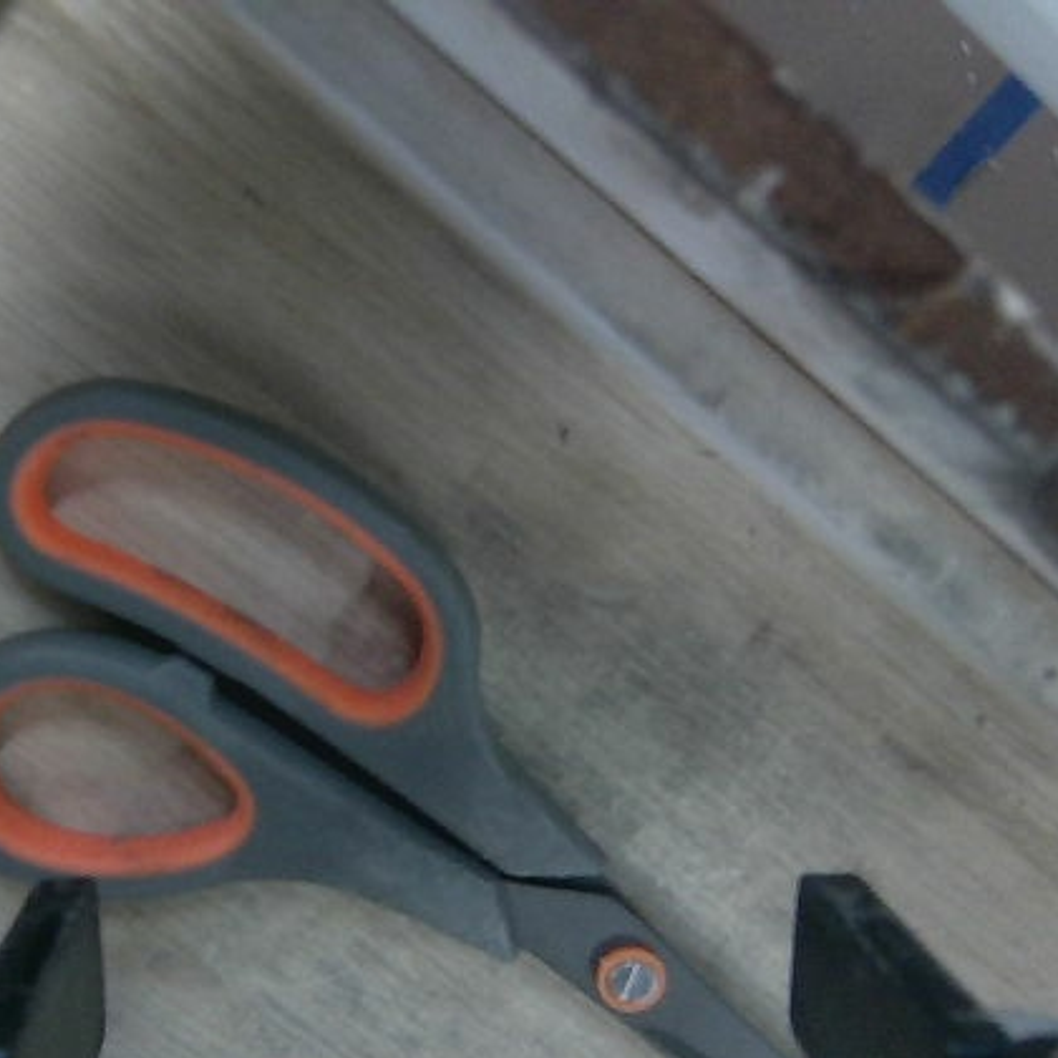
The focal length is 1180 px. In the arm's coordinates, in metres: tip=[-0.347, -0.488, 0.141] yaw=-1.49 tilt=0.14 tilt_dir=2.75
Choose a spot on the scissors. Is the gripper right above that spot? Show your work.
Scissors: pixel (406, 827)
Where the gripper would land: (448, 837)
Error right in the image: about -0.007 m
Error up in the image: about 0.002 m
Image right, in the arm's axes = (cos(yaw), sin(yaw)) = (cos(-1.49), sin(-1.49)) = (0.081, -0.997)
Image up, in the arm's axes = (-sin(yaw), cos(yaw)) = (0.997, 0.081)
Move = error right * image right + error up * image up = -0.007 * (0.081, -0.997) + 0.002 * (0.997, 0.081) = (0.001, 0.007) m
Target = tip + move = (-0.347, -0.488) + (0.001, 0.007) = (-0.346, -0.481) m
Length of the move = sqrt(0.001^2 + 0.007^2) = 0.007 m
Lined up (within 0.02 m)? 0.007 < 0.02, so yes
